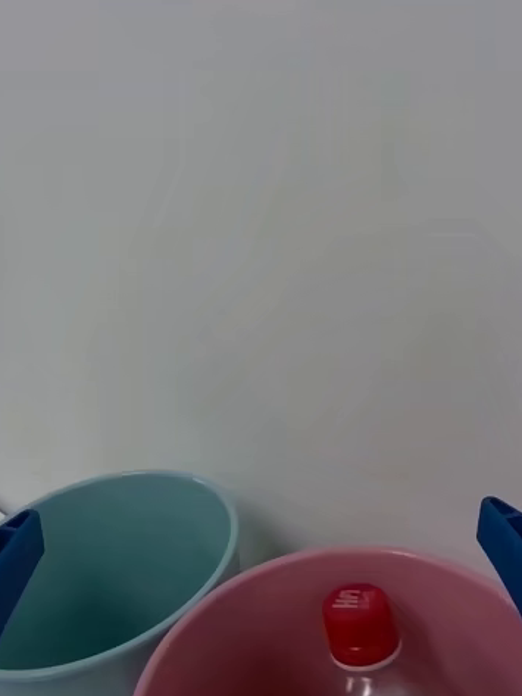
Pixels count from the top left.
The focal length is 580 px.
Input: closer one? the point at (22,676) / the point at (234,517)
Answer in a sentence.
Output: The point at (22,676) is the nearer one.
Input: I want to know how far the point at (230,445) is from the camera. Answer in a sentence.
Output: Its depth is about 35.2 cm.
Input: How far does the camera sit from the point at (12,353)? Answer in a sentence.
Output: It's roughly 54.7 cm from the lens.
Input: Guess how far the point at (158,249) is from the lens. Tell me briefly.
Output: Depth: 33.6 cm.
Input: Please determine how far apart the point at (12,353) and the point at (158,249) are. Tell me briefly.
Output: Somewhere around 28.2 cm.
Input: Quick one: depth of the point at (277,602)? Tell me briefly.
Output: 27.5 cm or so.
Input: Is the point at (225,208) out past 10 cm from the camera? True or false?
Output: true
